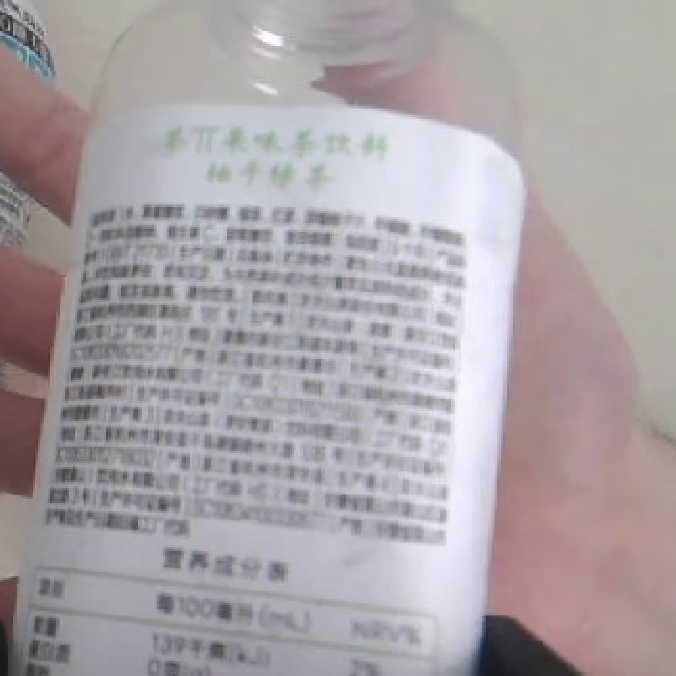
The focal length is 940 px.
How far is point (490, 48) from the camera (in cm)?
31.7
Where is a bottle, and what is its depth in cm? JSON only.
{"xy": [256, 590], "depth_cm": 9.9}
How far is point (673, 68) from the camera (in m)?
0.327
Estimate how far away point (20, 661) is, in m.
0.106
